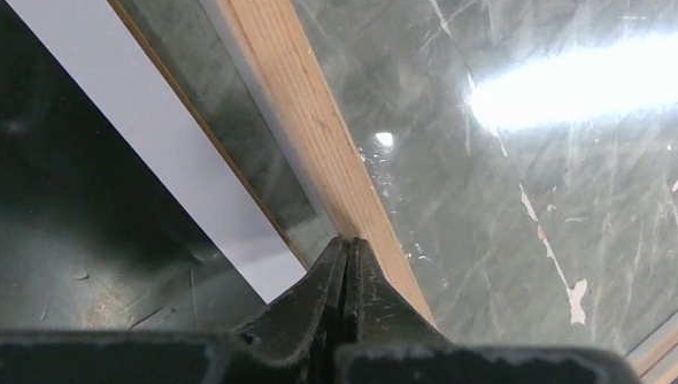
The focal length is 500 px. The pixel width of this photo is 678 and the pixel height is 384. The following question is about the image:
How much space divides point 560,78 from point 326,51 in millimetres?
100

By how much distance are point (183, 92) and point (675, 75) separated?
217 millimetres

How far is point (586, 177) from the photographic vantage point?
0.217 m

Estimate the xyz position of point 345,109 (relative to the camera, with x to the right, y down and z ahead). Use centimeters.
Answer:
(0.2, -2.5, 15.4)

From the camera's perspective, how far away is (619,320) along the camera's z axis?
0.919 feet

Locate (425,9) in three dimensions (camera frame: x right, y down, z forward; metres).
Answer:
(0.027, -0.057, 0.153)

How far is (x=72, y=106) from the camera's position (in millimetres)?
119

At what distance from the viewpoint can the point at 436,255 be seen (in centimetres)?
19.5

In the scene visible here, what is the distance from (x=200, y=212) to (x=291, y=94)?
0.041 meters

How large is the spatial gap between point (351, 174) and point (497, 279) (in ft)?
0.344

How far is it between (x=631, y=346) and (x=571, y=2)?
0.230 m

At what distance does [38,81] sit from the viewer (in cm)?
11.5

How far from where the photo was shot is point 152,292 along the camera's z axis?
0.480 feet

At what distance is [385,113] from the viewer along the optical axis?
0.161m

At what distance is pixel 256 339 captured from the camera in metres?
0.075

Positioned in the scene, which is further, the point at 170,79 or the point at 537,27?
the point at 537,27

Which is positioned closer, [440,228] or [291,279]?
[291,279]

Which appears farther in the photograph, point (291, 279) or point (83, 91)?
point (291, 279)

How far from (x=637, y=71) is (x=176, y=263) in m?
0.200

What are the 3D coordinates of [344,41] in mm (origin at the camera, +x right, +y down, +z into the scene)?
(2, -44, 145)

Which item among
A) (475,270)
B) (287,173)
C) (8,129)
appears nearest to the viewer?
(8,129)

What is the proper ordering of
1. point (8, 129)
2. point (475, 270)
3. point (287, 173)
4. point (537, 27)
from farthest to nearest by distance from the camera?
1. point (475, 270)
2. point (537, 27)
3. point (287, 173)
4. point (8, 129)

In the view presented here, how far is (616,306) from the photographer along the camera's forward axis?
0.894ft
